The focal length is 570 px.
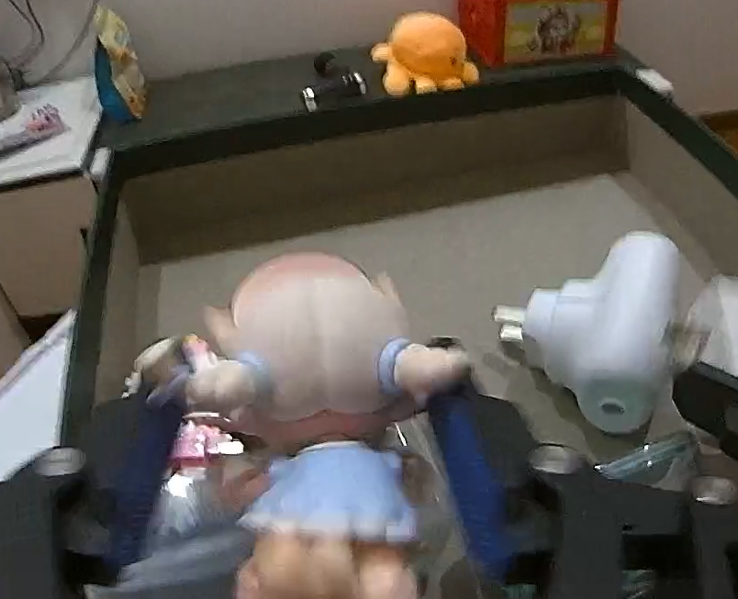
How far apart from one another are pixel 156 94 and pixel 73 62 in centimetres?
21.8

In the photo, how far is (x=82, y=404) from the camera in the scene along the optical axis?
0.16m

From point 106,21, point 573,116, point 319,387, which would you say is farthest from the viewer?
point 106,21

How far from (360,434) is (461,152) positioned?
210mm

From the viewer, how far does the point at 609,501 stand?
73 mm

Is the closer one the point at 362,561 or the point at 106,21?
the point at 362,561

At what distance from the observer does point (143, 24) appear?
3.448ft

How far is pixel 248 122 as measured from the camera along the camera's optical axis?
9.79 inches

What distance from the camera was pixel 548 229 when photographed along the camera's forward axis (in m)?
0.27

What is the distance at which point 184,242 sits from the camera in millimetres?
269

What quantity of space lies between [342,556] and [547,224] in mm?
225

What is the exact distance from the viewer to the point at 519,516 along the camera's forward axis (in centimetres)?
7.4

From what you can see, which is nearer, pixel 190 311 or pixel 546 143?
pixel 190 311

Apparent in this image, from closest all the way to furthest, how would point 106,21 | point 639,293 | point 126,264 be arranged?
point 639,293 < point 126,264 < point 106,21

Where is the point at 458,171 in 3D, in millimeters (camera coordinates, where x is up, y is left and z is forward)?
(65, -47, 286)

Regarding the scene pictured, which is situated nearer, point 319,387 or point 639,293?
point 319,387

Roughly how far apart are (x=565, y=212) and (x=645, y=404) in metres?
0.14

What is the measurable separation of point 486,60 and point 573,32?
0.683ft

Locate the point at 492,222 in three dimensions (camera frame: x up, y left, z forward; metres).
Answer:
(0.037, -0.062, 0.276)

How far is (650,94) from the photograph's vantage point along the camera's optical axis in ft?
0.86

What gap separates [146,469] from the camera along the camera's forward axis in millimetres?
80

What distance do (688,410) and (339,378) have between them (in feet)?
0.35

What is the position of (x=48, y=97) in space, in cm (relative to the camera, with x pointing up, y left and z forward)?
(42.4, 69.7, 103.2)
